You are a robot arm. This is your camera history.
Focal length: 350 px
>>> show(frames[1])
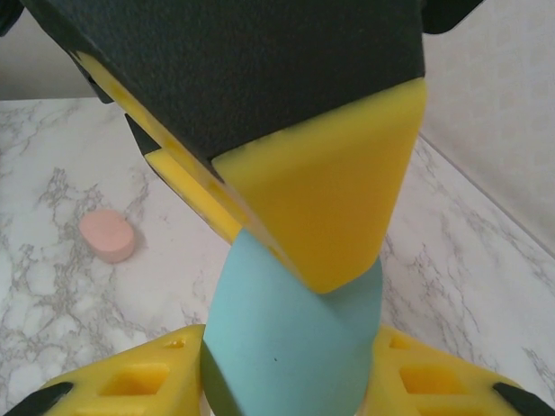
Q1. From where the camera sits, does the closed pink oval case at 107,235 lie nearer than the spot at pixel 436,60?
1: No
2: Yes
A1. 2

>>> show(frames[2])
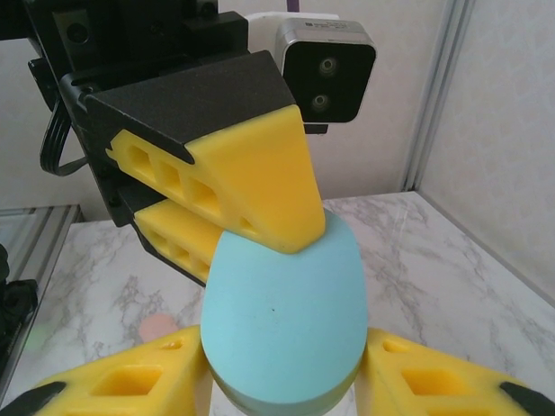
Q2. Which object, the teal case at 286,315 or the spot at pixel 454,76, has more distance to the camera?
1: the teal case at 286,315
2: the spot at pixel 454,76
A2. 2

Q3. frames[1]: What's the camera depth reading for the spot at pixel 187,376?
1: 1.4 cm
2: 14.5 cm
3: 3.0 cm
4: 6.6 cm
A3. 4

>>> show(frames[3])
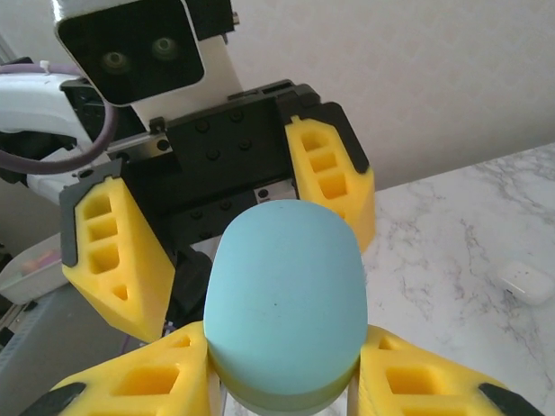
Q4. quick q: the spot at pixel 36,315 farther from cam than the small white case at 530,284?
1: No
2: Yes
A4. 2

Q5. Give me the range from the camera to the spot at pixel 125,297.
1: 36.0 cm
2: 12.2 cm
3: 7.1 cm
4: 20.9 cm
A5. 2

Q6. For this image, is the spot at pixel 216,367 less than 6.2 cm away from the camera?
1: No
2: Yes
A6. 1

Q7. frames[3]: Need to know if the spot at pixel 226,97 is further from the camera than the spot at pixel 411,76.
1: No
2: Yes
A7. 1

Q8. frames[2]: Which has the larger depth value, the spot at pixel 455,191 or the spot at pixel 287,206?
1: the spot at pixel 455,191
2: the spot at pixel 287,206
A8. 1

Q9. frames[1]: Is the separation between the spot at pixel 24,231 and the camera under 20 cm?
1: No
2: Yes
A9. 1

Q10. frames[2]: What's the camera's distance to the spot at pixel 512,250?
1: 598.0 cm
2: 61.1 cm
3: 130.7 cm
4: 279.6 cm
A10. 2

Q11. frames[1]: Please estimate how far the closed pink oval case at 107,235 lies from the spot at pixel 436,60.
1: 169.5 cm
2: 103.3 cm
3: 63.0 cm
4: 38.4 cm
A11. 3

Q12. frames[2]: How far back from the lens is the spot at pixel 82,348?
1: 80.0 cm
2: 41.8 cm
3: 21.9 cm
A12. 2

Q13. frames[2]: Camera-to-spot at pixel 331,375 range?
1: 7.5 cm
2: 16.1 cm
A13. 1

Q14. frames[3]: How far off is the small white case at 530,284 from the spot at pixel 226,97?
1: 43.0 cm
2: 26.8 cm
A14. 1

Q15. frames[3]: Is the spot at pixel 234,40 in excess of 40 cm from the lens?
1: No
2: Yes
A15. 2

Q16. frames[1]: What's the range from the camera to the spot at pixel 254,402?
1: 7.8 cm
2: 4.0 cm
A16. 1

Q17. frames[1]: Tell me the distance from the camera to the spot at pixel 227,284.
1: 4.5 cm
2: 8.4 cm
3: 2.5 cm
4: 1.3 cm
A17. 2

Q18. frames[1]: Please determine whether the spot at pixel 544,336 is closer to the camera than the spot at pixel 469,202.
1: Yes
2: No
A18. 1

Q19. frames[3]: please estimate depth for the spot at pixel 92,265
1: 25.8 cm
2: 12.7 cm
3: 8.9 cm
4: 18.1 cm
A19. 2

